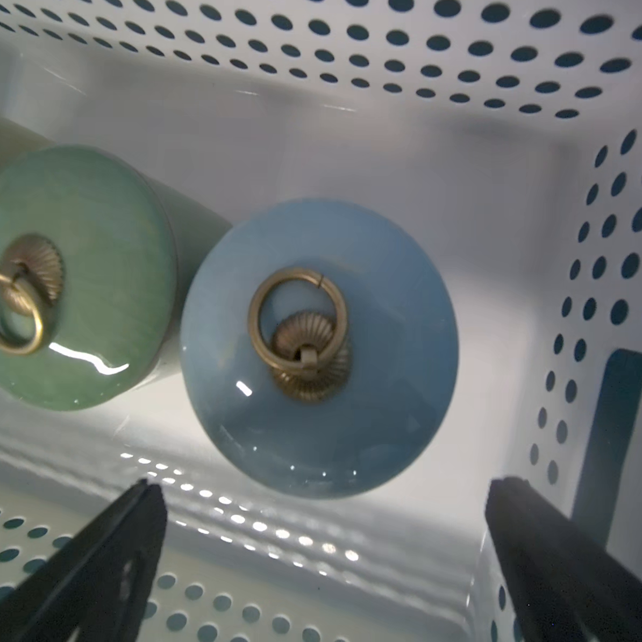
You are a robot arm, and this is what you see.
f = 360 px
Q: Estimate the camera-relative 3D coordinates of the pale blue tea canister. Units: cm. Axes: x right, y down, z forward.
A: (0.1, 0.8, 8.7)
